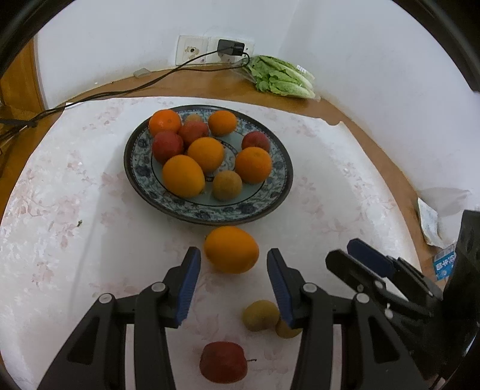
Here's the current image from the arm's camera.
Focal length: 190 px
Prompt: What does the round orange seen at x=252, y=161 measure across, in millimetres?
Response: approx. 34 millimetres

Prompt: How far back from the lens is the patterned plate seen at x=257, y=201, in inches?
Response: approx. 6.6 inches

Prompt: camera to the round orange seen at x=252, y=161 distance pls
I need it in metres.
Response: approx. 0.164 metres

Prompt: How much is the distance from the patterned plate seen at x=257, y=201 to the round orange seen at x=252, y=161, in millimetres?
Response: approx. 36 millimetres

